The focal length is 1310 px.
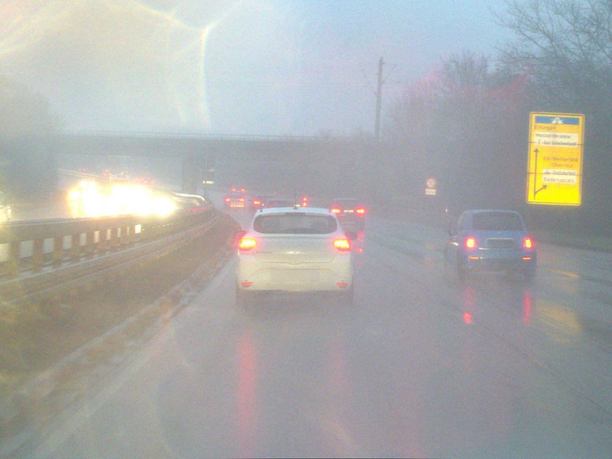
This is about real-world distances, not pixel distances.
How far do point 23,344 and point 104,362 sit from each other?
1.14 metres

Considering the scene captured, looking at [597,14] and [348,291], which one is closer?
[348,291]

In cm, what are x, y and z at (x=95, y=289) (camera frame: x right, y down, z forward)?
(-321, 91, 2007)

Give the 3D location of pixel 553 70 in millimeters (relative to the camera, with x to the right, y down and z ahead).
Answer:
(11299, -7210, 59744)

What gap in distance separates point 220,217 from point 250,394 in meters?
2.43

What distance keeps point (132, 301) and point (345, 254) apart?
311 cm

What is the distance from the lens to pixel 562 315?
197 feet

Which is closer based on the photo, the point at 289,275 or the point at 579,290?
the point at 289,275

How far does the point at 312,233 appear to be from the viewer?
1786 centimetres

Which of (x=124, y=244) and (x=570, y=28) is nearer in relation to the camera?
(x=124, y=244)

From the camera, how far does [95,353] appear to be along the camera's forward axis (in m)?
12.8

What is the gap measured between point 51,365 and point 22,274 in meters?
3.61

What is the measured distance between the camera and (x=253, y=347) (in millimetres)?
17967

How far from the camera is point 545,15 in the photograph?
2345 inches

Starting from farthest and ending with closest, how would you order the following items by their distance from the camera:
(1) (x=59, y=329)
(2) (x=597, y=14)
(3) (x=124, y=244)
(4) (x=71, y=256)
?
(2) (x=597, y=14) > (3) (x=124, y=244) > (4) (x=71, y=256) > (1) (x=59, y=329)

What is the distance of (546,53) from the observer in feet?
196

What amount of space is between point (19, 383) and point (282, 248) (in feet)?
25.9

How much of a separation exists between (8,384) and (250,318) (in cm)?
761

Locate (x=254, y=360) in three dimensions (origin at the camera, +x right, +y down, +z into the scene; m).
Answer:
(-0.69, 1.77, 17.78)

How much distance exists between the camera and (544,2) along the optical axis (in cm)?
5948

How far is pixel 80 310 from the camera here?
1741 centimetres

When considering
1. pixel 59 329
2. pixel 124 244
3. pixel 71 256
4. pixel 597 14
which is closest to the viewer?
pixel 59 329

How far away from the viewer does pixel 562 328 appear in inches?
2365
